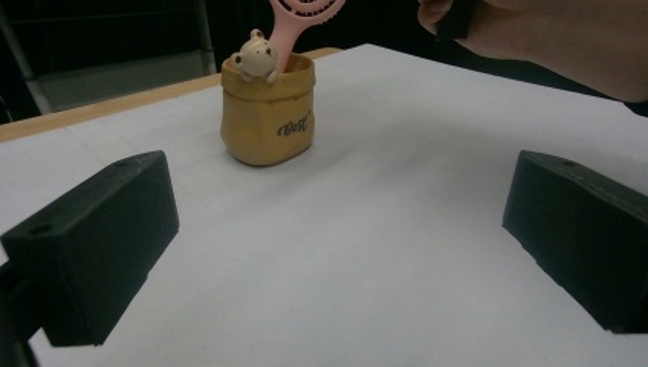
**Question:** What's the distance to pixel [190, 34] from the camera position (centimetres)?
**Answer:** 168.1 centimetres.

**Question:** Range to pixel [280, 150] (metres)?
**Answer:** 0.282 metres.

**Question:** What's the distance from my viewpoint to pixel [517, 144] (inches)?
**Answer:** 13.6 inches.

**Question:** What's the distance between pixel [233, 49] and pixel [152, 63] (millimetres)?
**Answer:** 426 millimetres.

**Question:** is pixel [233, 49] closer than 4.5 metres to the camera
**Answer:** Yep.

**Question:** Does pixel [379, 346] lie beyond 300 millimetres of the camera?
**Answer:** Nope.

